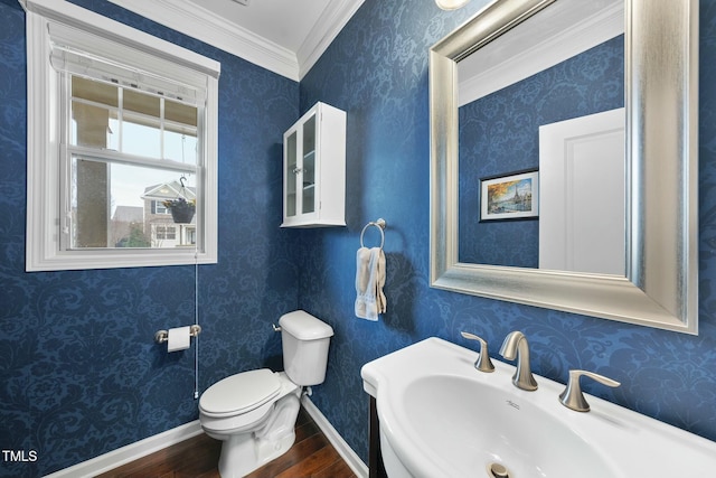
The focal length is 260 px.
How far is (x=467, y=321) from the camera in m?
0.87

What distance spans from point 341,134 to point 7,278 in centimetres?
166

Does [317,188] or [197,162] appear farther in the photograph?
[197,162]

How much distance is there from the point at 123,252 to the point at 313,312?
1.11m

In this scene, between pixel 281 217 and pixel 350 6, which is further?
pixel 281 217

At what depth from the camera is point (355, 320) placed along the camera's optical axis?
4.53 ft

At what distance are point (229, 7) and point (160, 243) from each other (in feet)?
4.67

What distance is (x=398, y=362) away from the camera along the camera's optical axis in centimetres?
79

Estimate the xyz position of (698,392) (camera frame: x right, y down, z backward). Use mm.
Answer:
(664, 299, -507)

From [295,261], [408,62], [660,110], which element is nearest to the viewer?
[660,110]

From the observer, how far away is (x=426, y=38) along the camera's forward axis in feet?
3.26

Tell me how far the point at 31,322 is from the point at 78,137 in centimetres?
92

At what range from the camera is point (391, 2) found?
115cm

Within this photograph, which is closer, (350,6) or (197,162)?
(350,6)

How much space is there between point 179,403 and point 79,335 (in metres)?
0.64

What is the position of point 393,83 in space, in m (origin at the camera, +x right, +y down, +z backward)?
(0.15, -0.68, -1.14)

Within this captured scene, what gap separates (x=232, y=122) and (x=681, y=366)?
83.1 inches

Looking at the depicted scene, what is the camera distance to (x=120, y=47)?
1361 millimetres

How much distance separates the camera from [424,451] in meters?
0.47

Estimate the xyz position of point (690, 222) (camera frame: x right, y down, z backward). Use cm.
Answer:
(64, -3, -50)

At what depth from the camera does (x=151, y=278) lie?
144 cm

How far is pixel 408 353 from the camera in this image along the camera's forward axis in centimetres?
85

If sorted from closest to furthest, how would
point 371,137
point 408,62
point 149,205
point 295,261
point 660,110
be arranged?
point 660,110
point 408,62
point 371,137
point 149,205
point 295,261
